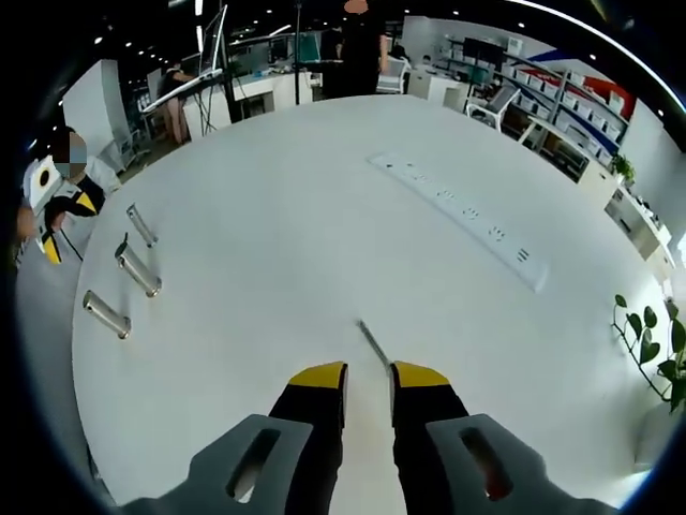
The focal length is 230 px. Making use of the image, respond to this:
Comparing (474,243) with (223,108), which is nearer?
(474,243)

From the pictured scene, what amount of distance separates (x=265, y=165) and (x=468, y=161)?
0.357 metres

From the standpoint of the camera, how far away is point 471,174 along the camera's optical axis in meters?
0.326

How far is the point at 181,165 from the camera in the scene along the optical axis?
0.338 meters

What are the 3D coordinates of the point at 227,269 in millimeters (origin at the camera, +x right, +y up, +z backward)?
(-124, -7, -191)

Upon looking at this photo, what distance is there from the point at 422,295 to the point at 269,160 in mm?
308

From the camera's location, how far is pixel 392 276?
195 millimetres

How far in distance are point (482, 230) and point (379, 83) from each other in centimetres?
322.1

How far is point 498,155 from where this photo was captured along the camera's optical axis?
1.360ft

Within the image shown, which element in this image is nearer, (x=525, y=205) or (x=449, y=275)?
(x=449, y=275)

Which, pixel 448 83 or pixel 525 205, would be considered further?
pixel 448 83

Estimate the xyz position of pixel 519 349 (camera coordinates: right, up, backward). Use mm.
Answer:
(142, -76, -152)

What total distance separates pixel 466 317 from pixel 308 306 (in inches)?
5.18

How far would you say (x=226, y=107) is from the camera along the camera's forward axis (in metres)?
1.319

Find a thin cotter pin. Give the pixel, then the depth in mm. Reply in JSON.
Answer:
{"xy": [374, 343], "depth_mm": 158}

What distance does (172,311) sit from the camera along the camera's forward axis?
0.158 m

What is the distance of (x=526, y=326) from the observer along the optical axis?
0.541 ft

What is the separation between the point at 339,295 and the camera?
0.182 metres
